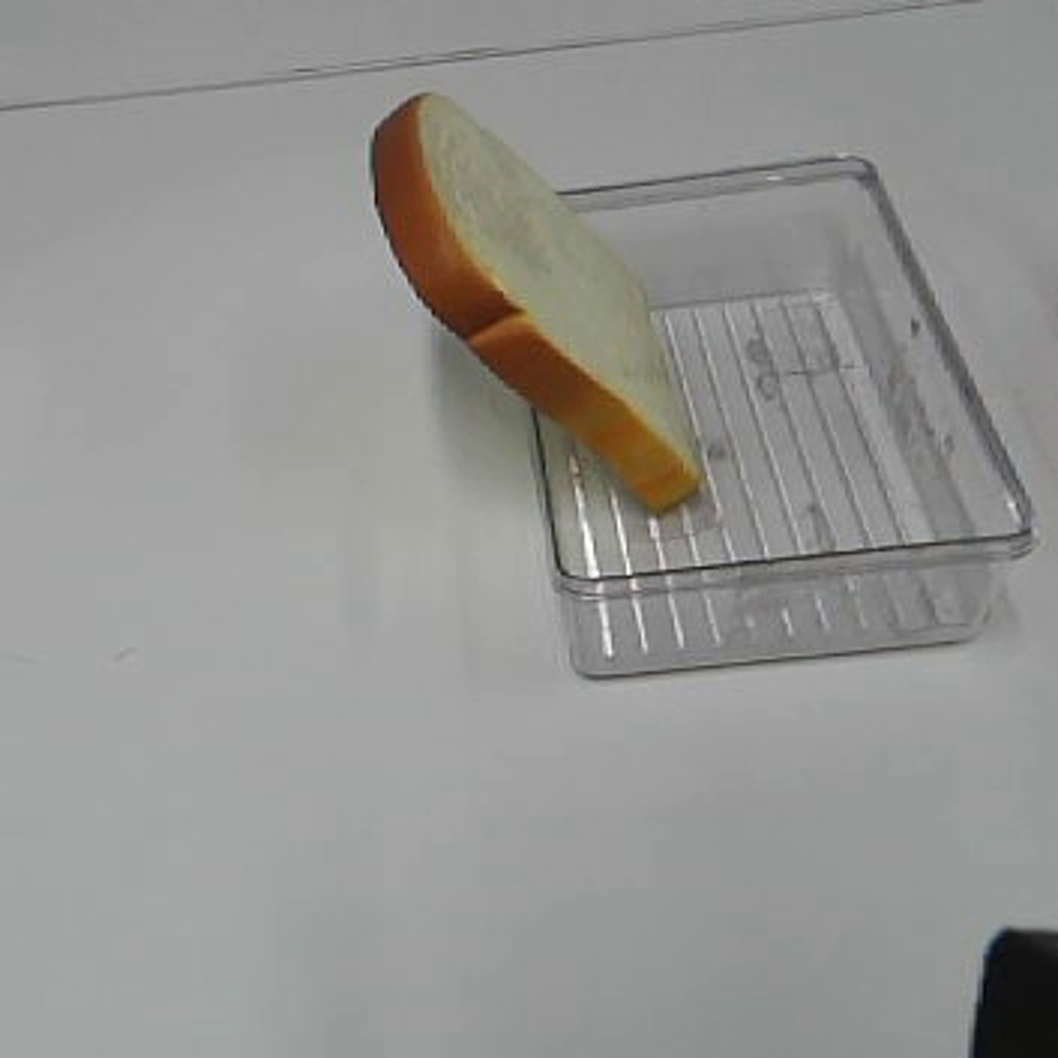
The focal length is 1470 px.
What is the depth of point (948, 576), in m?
0.419
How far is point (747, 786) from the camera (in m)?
0.418
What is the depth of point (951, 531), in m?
0.466
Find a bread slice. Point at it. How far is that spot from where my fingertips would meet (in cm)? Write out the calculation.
Where the fingertips would meet: at (377, 1042), depth ≈ 12.1 cm
Bread slice: at (499, 256), depth ≈ 43.3 cm
Ahead = object depth - fingertip depth = 43.3 - 12.1 = 31.2 cm
Right of the fingertips ≈ 3.5 cm
Down from the fingertips ≈ -14.8 cm
Distance = sqrt(ahead^2 + right^2 + down^2) = sqrt(31.2^2 + 3.5^2 + (-14.8)^2) = 34.7 cm
